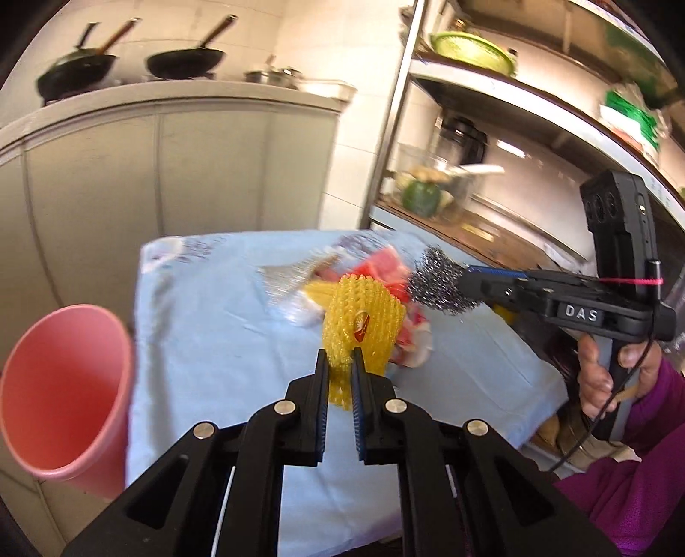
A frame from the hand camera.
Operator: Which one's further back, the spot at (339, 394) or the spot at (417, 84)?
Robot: The spot at (417, 84).
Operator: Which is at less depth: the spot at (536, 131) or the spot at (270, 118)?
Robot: The spot at (536, 131).
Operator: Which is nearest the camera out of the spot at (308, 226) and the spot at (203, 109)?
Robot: The spot at (203, 109).
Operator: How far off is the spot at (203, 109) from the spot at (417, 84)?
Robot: 58.2 centimeters.
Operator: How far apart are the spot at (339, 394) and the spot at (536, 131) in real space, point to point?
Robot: 81.3 centimeters.
